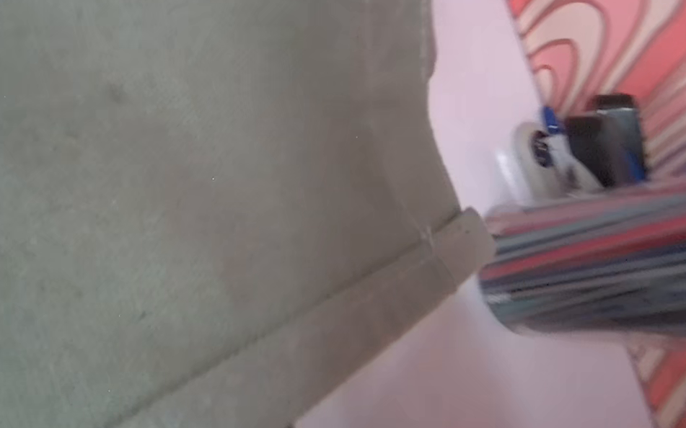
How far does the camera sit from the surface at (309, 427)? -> Approximately 27.4 cm.
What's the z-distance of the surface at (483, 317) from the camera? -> The depth is 36.0 cm.
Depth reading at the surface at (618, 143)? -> Somewhere near 37.8 cm.
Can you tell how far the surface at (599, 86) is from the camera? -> Approximately 43.3 cm.
